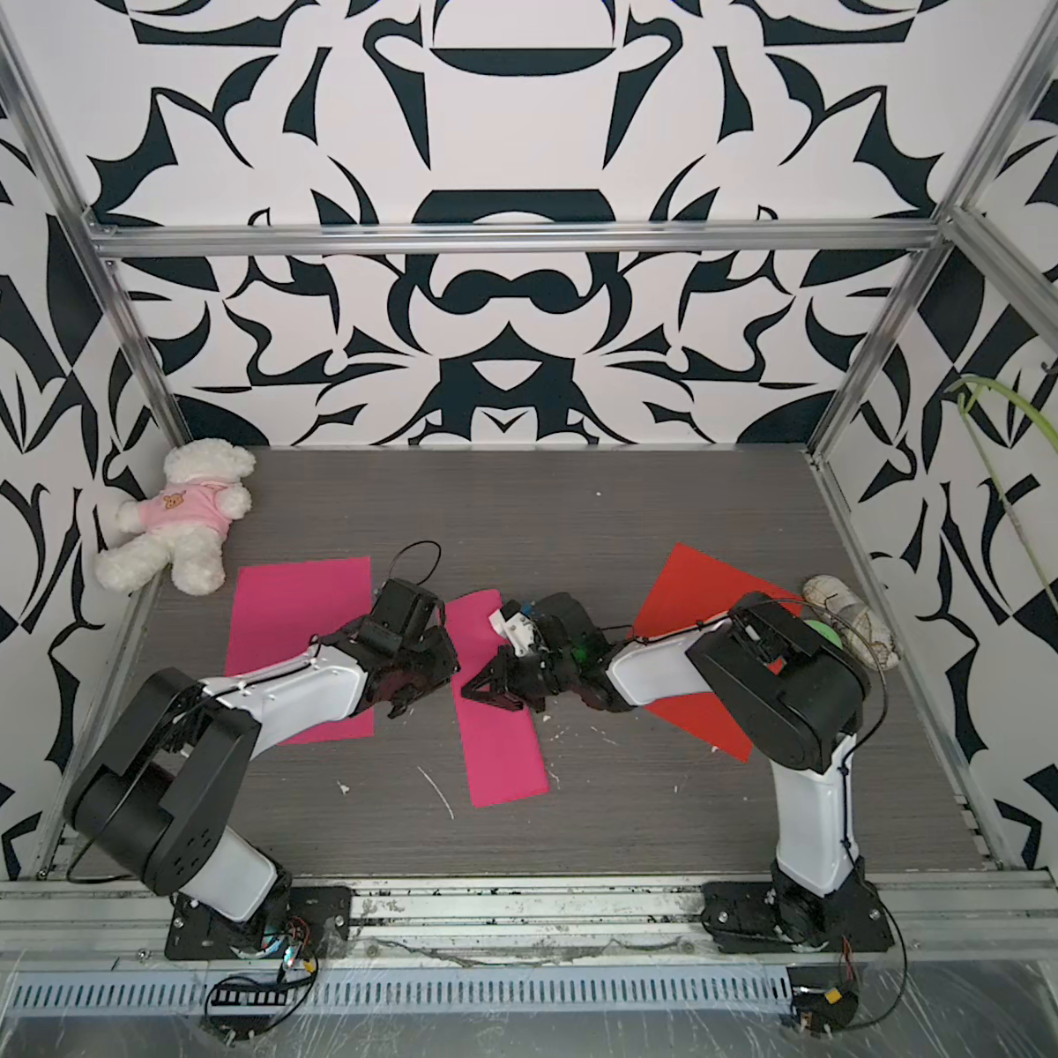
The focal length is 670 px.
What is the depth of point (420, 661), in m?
0.796
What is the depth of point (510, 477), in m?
1.240
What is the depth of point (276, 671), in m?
0.568
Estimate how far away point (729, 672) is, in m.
0.543
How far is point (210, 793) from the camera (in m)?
0.446
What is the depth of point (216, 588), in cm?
96.1
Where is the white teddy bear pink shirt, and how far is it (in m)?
(183, 529), 1.015 m
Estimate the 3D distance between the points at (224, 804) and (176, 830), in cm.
3.6
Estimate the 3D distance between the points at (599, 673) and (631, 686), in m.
0.043
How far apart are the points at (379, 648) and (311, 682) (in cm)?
14.4
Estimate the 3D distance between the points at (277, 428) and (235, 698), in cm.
81.4
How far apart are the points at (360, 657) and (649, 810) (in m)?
0.437
